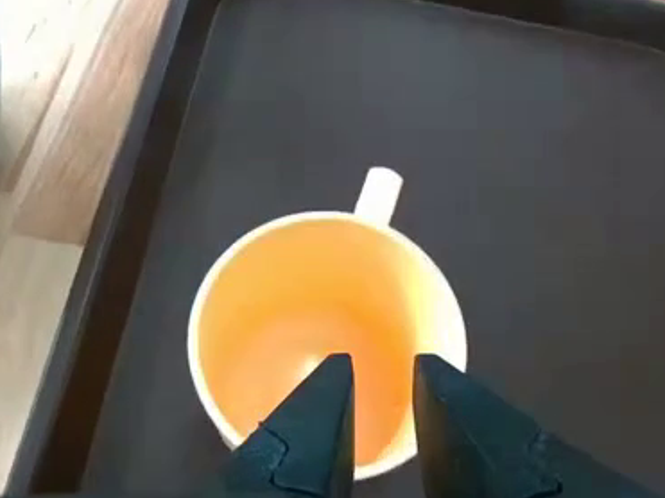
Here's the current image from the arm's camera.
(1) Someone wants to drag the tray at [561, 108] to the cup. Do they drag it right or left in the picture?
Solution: Left
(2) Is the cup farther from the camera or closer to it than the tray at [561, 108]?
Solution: Closer
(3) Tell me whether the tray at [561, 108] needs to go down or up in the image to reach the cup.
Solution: Down
